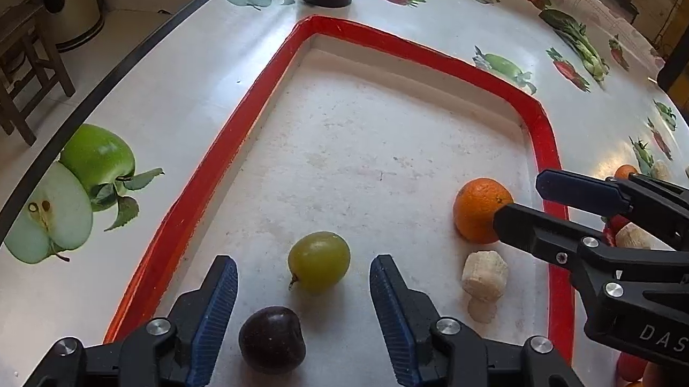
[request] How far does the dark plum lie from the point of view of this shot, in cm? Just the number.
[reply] 11.5
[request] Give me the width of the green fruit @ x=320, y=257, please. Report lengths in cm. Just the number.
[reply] 2.7
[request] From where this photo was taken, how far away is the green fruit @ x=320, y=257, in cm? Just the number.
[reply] 13.5
